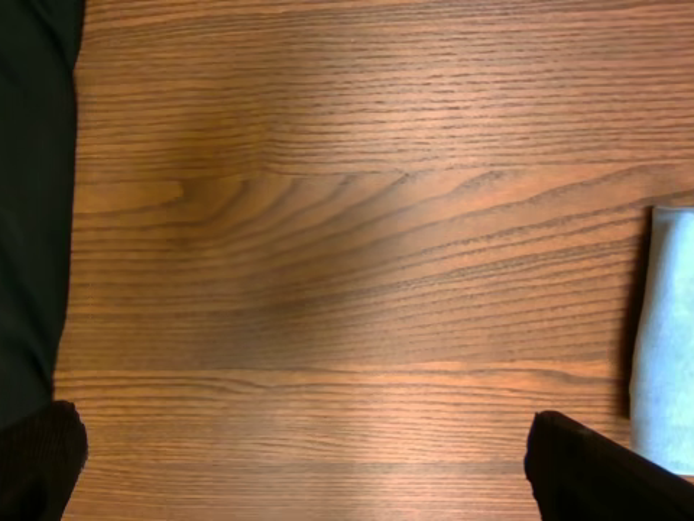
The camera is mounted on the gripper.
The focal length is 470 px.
What depth does the camera see the surface at 125,39 at? In centimetres, please. Round it. Format: JSON -> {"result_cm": 26}
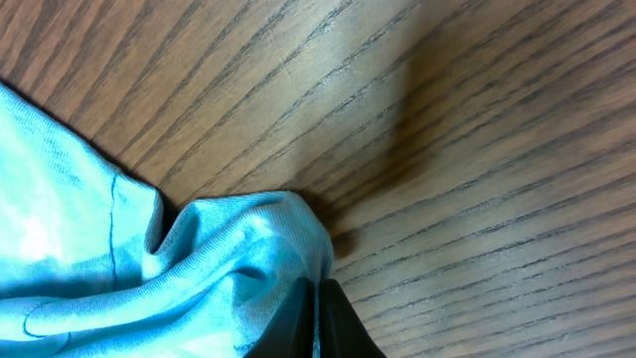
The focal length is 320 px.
What depth does the camera see the surface at 67,236 at? In centimetres, please. Round it. Format: JSON -> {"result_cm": 14}
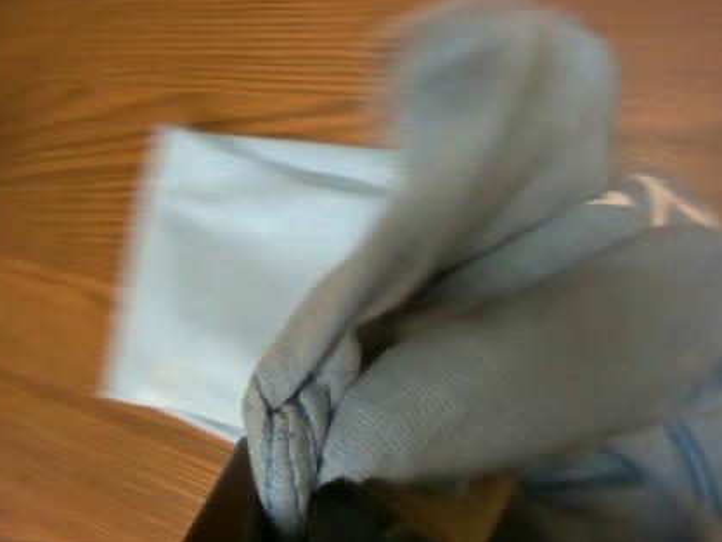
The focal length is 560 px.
What depth does the camera see the T-shirt at pixel 238,284 at? In centimetres, please. Round it. Format: JSON -> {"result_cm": 30}
